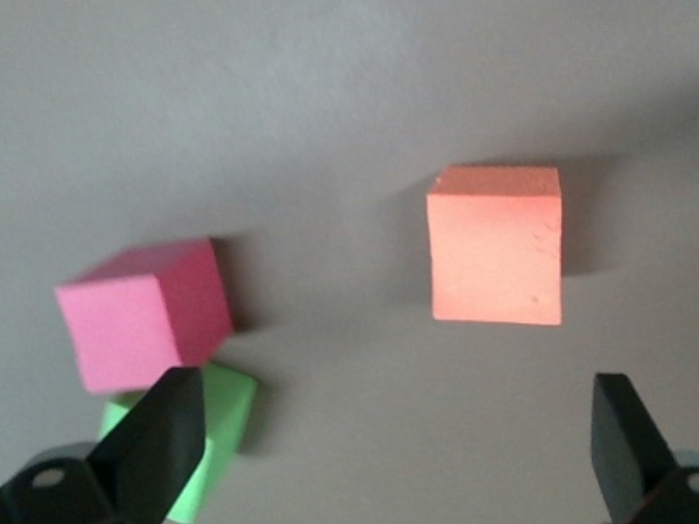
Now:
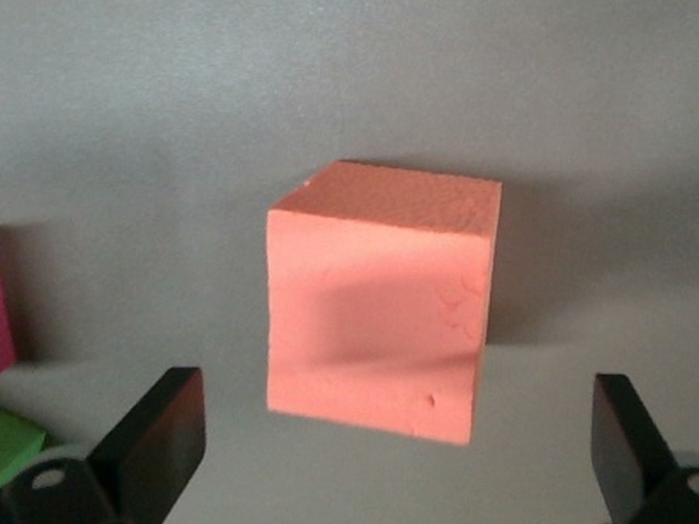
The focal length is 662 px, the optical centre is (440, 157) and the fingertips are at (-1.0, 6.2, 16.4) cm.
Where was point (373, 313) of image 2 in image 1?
[495, 250]
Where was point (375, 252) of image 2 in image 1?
[491, 213]
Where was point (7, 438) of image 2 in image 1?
[231, 385]
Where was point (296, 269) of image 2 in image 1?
[446, 230]
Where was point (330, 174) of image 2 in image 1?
[450, 174]
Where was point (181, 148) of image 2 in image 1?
[340, 171]
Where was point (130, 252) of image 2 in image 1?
[310, 246]
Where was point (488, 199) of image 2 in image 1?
[552, 177]
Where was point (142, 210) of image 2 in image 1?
[316, 215]
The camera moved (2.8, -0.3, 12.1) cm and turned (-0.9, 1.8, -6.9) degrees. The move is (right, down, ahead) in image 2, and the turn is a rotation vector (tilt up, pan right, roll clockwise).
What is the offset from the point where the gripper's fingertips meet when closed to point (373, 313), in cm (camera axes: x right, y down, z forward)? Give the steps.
Same point in image 1: (495, 250)
Lens distortion: small
Corrected for the turn = (495, 250) rotated by (0.9, -1.8, 6.9) degrees = (463, 244)
Shift in x = 463 − 373 = 90 px
Pixels from centre = 463 − 440 = 23 px
Depth = (focal length × move right − pixels from centre × move ahead) ÷ shift = (662 × 2.8 − 23 × 12.1) ÷ 90 = (1853.6 − 278.3) ÷ 90 = 1575.3 ÷ 90 = 17.5 cm
Right of the camera = (x − centre x) × depth ÷ focal length = (373 − 440) × 17.5 ÷ 662 = -1.8 cm
Down from the camera = (y − centre y) × depth ÷ focal length = (313 − 157) × 17.5 ÷ 662 = 4.1 cm
Offset = (right, down, depth) − fingertips = (-1.8, 4.1, 17.5) − (-1.0, 6.2, 16.4) = (-0.8, -2.1, 1.1) cm
Between the fingers? no
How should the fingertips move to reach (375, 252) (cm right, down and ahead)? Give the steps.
Same point in image 1: (491, 213)
Lens distortion: small
Corrected for the turn = (491, 213) rotated by (0.9, -1.8, 6.9) degrees = (464, 207)
Shift in x = 464 − 375 = 89 px
Pixels from centre = 464 − 440 = 24 px
Depth = (focal length × move right − pixels from centre × move ahead) ÷ shift = (662 × 2.8 − 24 × 12.1) ÷ 89 = (1853.6 − 290.4) ÷ 89 = 1563.2 ÷ 89 = 17.6 cm
Right of the camera = (x − centre x) × depth ÷ focal length = (375 − 440) × 17.6 ÷ 662 = -1.7 cm
Down from the camera = (y − centre y) × depth ÷ focal length = (252 − 157) × 17.6 ÷ 662 = 2.5 cm
Offset = (right, down, depth) − fingertips = (-1.7, 2.5, 17.6) − (-1.0, 6.2, 16.4) = (-0.7, -3.7, 1.2) cm
Between the fingers? no
